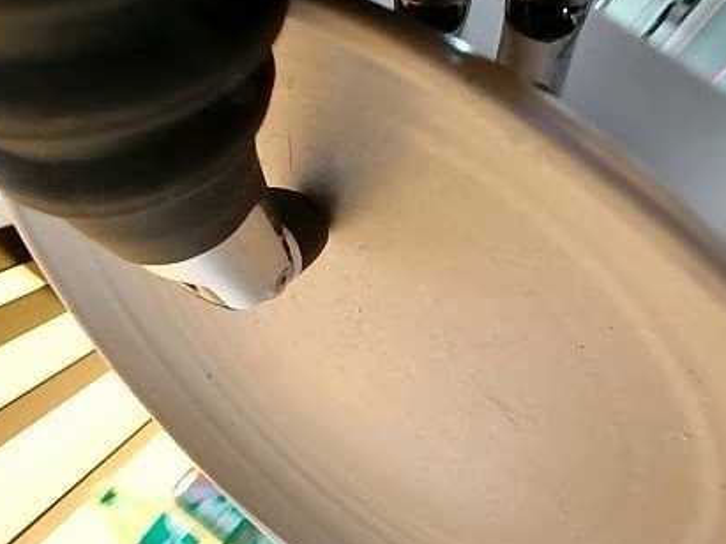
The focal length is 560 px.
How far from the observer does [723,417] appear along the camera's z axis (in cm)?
8.7

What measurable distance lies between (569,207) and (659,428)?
4.9 cm

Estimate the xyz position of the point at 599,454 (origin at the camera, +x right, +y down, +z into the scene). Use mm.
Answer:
(48, 37, 116)

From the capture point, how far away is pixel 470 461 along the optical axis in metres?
0.149

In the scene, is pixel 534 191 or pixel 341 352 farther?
pixel 341 352

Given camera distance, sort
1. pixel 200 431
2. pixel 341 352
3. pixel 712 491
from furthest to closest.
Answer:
pixel 200 431
pixel 341 352
pixel 712 491

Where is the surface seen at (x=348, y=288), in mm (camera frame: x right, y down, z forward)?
(-4, 4, 133)

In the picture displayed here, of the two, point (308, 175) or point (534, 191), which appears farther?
point (308, 175)

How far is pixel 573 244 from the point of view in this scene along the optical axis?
3.21 inches

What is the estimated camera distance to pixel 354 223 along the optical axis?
4.51 inches

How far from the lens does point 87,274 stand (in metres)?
0.188

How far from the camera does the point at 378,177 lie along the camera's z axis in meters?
0.100

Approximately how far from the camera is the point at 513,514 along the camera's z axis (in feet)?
0.494

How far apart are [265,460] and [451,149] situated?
174 mm

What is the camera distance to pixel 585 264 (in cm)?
8.3

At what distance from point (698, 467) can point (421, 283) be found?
57mm

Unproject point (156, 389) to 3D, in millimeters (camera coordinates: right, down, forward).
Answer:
(-82, 47, 221)

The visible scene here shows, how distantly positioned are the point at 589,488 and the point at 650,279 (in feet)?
0.221

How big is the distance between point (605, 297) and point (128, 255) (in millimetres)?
69

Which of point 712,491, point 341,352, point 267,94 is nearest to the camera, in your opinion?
point 267,94

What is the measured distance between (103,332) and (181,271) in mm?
147

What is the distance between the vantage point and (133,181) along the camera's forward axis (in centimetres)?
5.9

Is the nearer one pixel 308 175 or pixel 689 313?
pixel 689 313
